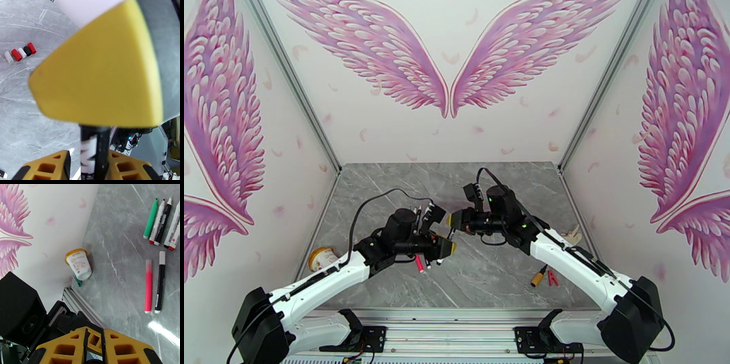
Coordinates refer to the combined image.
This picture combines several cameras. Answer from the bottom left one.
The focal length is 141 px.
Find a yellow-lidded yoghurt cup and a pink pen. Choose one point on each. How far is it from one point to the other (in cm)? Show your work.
Yellow-lidded yoghurt cup: at (78, 264), depth ≈ 53.5 cm
Pink pen: at (148, 285), depth ≈ 31.6 cm
Difference in the image plane ≈ 19.6 cm
Depth difference = 53.5 - 31.6 = 21.9 cm
Distance = √(difference in the image plane² + depth difference²) = √(19.6² + 21.9²) = 29.4 cm
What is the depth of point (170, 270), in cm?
28.3
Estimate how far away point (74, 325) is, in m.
0.142
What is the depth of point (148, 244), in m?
0.347
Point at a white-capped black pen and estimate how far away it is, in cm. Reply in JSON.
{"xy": [160, 282], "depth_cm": 28.9}
